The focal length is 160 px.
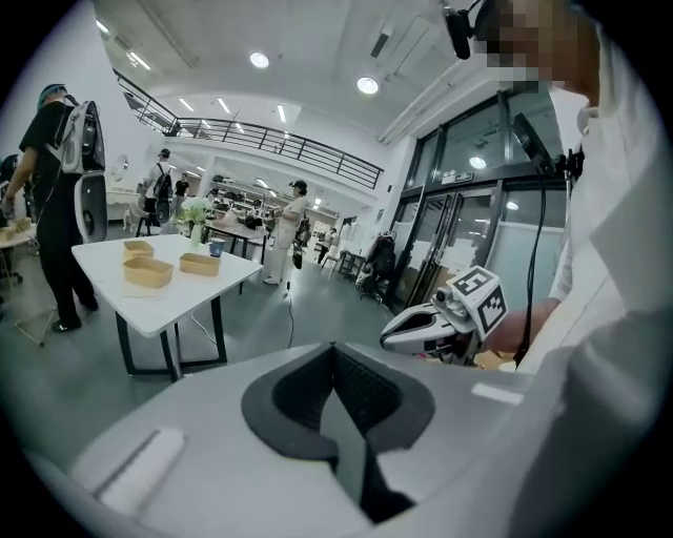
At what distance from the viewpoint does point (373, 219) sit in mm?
4056

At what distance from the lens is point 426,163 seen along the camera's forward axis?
3.013 meters

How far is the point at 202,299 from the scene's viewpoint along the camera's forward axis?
0.388 metres

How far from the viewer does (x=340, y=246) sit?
4.734 metres

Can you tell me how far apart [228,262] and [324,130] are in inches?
194.67

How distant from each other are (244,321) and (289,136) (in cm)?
476.8

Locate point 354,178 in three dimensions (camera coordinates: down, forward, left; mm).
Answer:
(-2528, 4213, -604)

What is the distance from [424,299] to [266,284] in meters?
2.547

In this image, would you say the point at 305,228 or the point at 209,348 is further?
the point at 305,228

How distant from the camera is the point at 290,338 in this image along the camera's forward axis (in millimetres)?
1443

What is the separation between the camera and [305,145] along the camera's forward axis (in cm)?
376.1

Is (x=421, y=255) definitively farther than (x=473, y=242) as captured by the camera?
Yes

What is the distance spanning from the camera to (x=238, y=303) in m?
1.641

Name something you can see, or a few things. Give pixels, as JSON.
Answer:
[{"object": "table", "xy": [13, 240]}]

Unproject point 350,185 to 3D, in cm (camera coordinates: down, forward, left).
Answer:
(-218.7, 403.4, -45.6)

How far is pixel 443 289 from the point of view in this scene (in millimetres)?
217

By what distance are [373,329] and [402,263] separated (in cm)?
156.8

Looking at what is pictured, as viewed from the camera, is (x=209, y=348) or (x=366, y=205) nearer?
(x=209, y=348)
